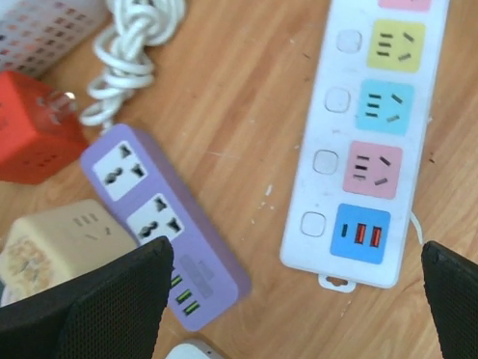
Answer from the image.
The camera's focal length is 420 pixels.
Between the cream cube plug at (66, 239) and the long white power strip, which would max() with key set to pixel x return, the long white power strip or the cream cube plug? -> the long white power strip
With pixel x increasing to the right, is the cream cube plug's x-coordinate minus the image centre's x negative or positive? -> negative
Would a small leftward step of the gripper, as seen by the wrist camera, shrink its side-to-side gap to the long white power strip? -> no
